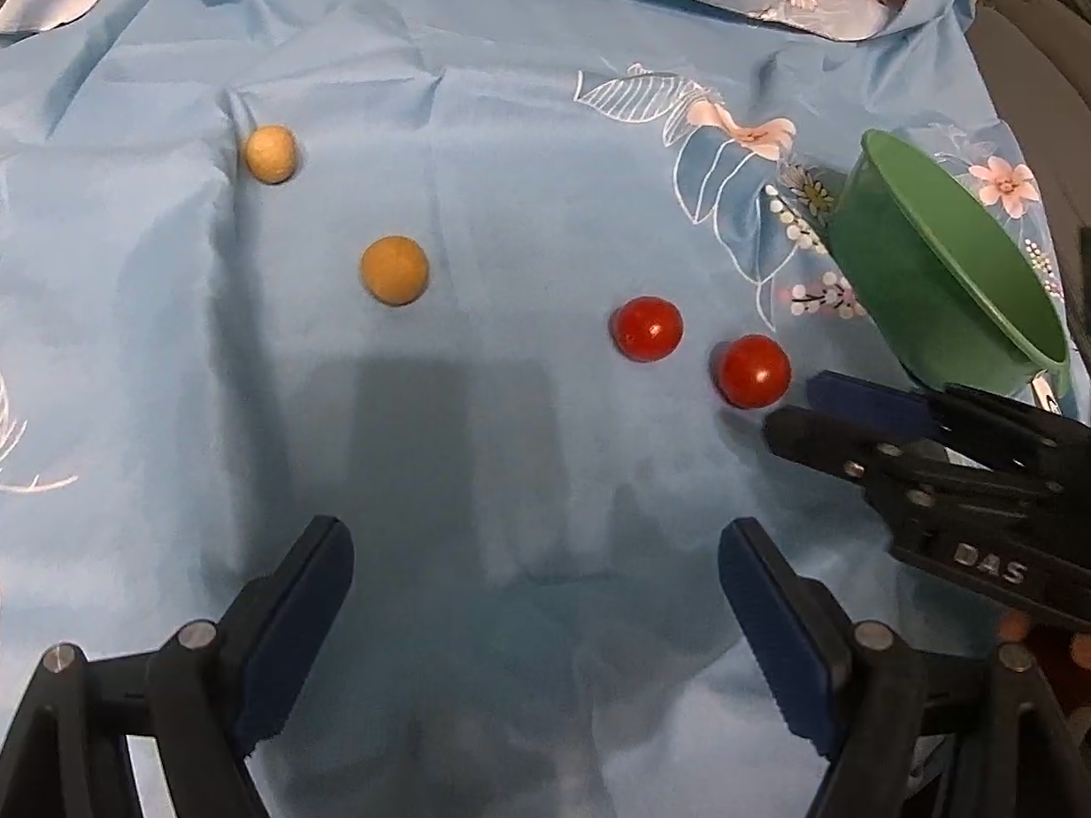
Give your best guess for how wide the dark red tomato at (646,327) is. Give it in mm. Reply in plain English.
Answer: Best guess: 29mm.
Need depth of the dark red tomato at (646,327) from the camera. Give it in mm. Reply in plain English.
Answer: About 209mm from the camera.
